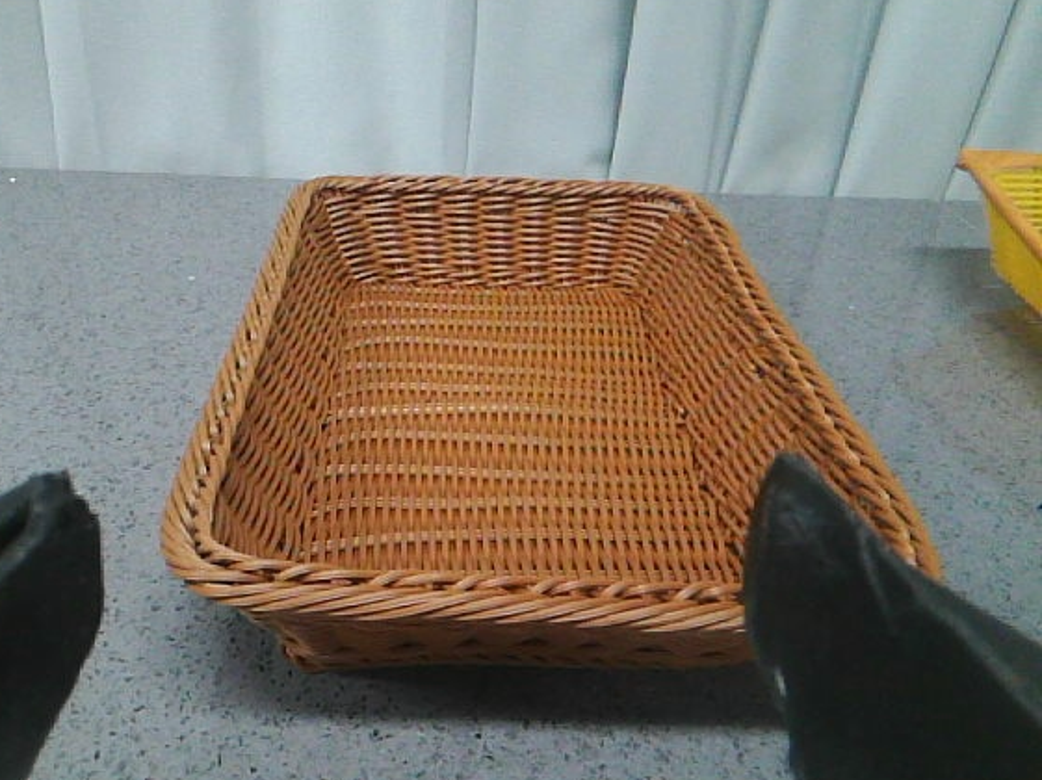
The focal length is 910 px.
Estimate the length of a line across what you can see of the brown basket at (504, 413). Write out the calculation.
Real span ≈ 24.2 cm
Opposite edges: (197, 423), (855, 423)
Apparent span = 855 − 197 = 658 px
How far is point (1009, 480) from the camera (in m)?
0.43
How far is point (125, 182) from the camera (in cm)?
69.3
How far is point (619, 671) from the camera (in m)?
0.32
